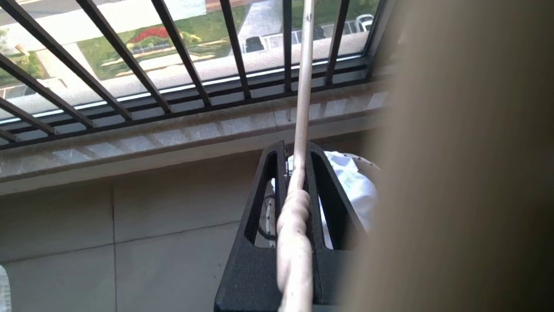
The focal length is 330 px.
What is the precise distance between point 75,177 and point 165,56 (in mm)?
649

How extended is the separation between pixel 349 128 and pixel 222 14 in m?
0.604

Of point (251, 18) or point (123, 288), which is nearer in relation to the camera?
point (251, 18)

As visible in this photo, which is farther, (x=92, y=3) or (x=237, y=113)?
(x=237, y=113)

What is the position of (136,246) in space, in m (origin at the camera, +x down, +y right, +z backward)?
(0.336, -0.521, -1.170)

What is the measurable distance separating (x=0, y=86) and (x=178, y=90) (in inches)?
18.48

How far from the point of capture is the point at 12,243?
1.150 metres

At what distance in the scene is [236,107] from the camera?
3.559 feet

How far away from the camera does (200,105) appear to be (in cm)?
104.7

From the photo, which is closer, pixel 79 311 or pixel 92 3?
pixel 92 3

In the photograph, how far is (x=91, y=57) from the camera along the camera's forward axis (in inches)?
31.94

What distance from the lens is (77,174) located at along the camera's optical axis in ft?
3.812

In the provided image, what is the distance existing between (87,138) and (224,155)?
18.75 inches

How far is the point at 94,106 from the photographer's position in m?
1.018

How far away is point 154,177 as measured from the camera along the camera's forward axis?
49.50 inches

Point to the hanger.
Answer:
(295, 215)

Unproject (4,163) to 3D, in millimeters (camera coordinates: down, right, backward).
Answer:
(23, -904, -1030)

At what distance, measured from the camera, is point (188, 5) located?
2.339 ft
